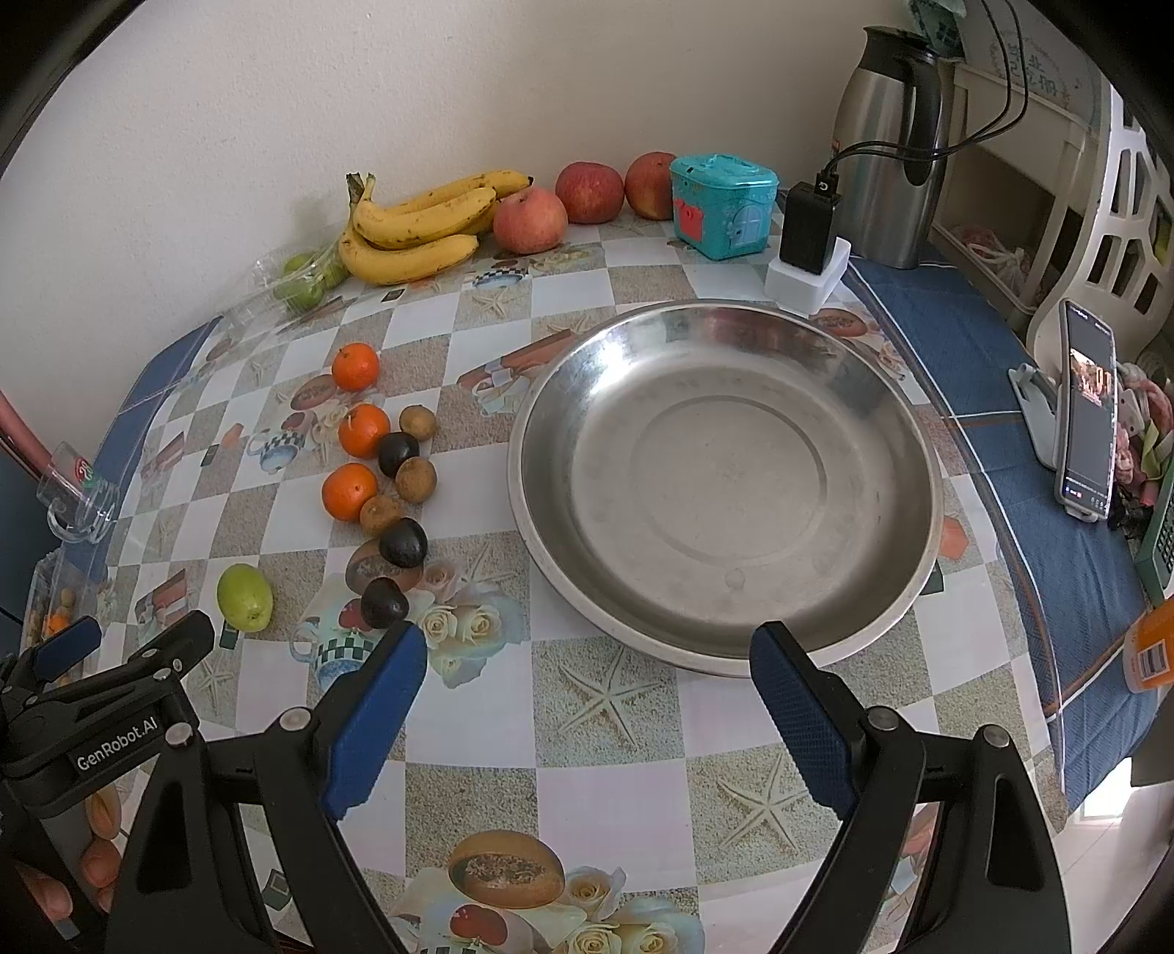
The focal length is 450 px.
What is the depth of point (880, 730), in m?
0.062
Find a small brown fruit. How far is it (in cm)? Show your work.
Location: (417, 475)
Endpoints: (415, 457), (415, 503)
Span in the image = 503 − 457 = 46 px
Real span ≈ 2.6 cm
Distance = focal length × real span ÷ span in the image = 450 × 2.6 ÷ 46 = 25.4 cm
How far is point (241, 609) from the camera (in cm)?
19.9
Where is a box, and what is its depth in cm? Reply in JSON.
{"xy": [723, 197], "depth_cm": 28.9}
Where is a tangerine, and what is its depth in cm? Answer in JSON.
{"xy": [352, 485], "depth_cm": 23.4}
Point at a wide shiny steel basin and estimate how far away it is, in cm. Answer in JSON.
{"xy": [715, 472], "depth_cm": 24.0}
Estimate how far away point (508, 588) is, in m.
0.220
